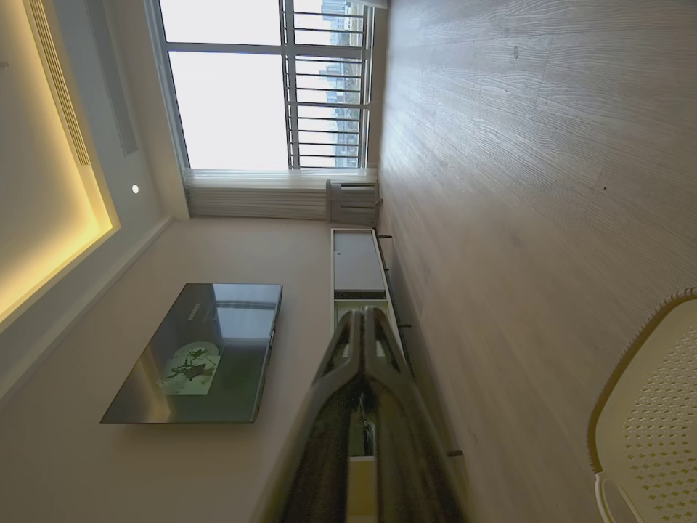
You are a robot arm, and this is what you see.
The camera sees the television at pixel (202, 356) at a depth of 6.7 feet.
The low cabinet at pixel (356, 264) has a depth from the camera of 7.8 feet.
The range from the camera to the spot at (136, 126) is 11.8 feet.
The vector from the television at pixel (202, 356) to the spot at (136, 126) has a length of 9.1 feet.
Between the spot at (438, 343) and the spot at (51, 59), the one that lies farther from the camera is the spot at (51, 59).
The spot at (291, 232) sits deeper in the scene than the spot at (208, 487), by 6.5 feet.
Relative to the camera, the spot at (128, 248) sits at a depth of 11.0 feet.
